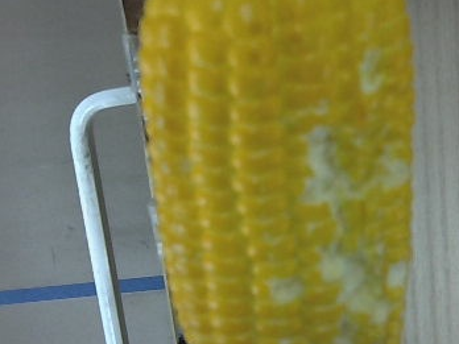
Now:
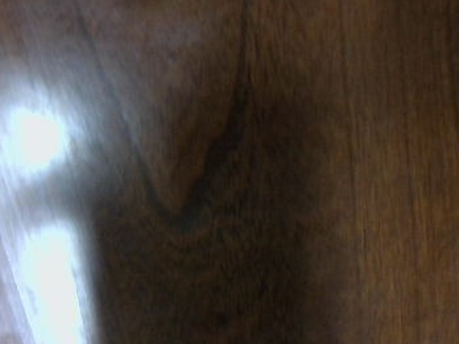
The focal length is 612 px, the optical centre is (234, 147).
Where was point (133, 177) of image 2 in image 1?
out of view
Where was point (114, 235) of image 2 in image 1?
out of view
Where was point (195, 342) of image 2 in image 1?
out of view
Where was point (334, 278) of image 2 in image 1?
out of view
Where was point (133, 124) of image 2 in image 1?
out of view
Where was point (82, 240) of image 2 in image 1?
out of view
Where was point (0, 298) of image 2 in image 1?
out of view
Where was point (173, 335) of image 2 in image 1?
out of view
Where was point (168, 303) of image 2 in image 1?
out of view
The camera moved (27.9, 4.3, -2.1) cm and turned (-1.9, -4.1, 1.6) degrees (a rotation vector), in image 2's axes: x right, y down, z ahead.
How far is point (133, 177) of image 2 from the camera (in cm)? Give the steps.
Same point in image 1: out of view, so can't triangulate
Depth by eye ≈ 23.5 cm
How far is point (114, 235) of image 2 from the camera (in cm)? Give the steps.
Same point in image 1: out of view, so can't triangulate
Depth by eye ≈ 24.0 cm
